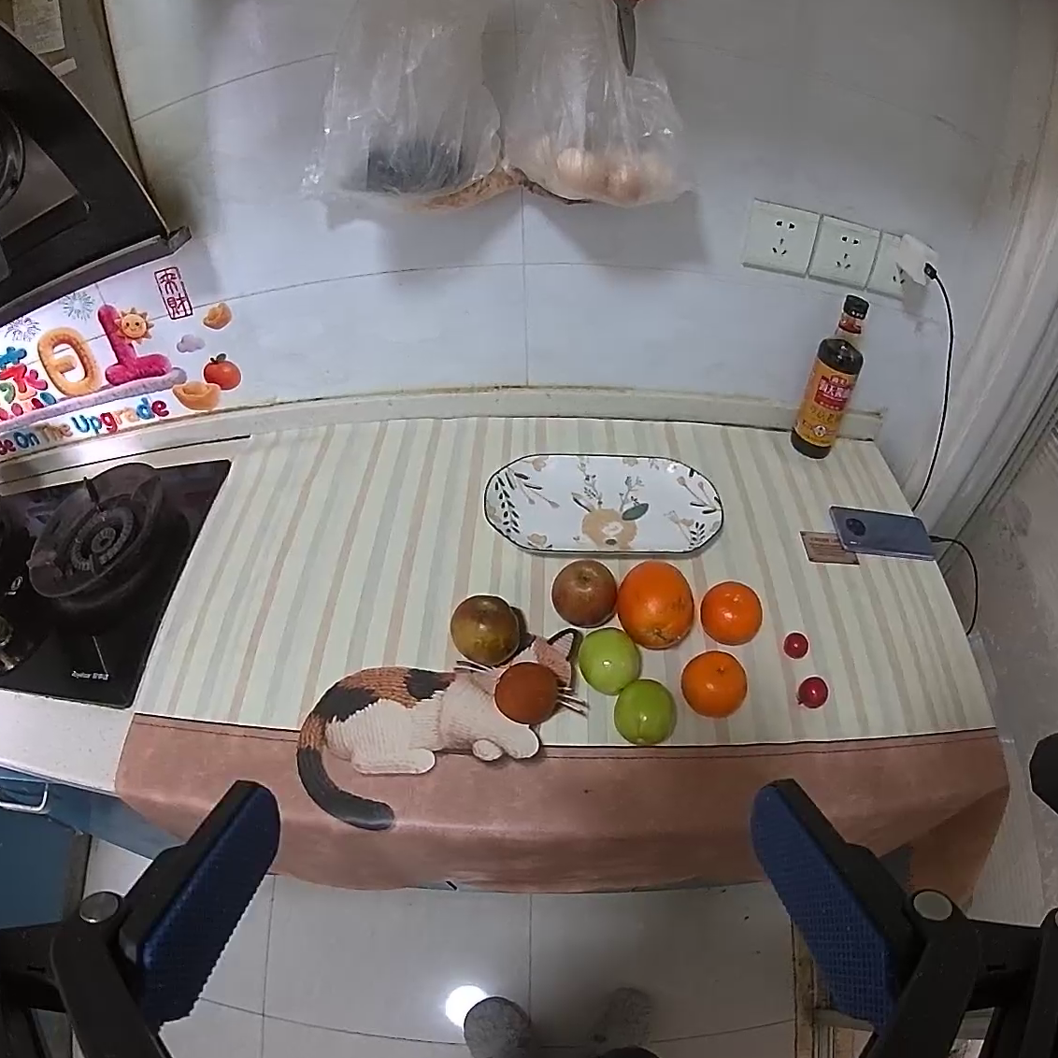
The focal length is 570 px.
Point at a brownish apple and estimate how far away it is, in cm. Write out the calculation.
Location: (585, 593)
Endpoints: (584, 559), (584, 627)
Span in pixels = 627 - 559 = 68 px
True span ~ 6.7 cm
Depth = focal length * true span / span in pixels = 570 * 6.7 / 68 = 56.2 cm
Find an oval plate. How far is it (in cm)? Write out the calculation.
Location: (604, 502)
Endpoints: (483, 504), (722, 507)
Span in pixels = sqrt((722 - 483)**2 + (507 - 504)**2) = 239 px
True span ~ 28.4 cm
Depth = focal length * true span / span in pixels = 570 * 28.4 / 239 = 67.7 cm
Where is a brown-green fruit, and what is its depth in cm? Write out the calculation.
Location: (484, 628)
Endpoints: (460, 652), (516, 607)
Span in pixels = sqrt((516 - 460)**2 + (652 - 607)**2) = 72 px
True span ~ 6.8 cm
Depth = focal length * true span / span in pixels = 570 * 6.8 / 72 = 53.8 cm
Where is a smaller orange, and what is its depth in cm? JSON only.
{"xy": [732, 614], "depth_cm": 53.9}
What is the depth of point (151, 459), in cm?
79.0
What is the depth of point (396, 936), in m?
1.091
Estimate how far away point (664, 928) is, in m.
1.085
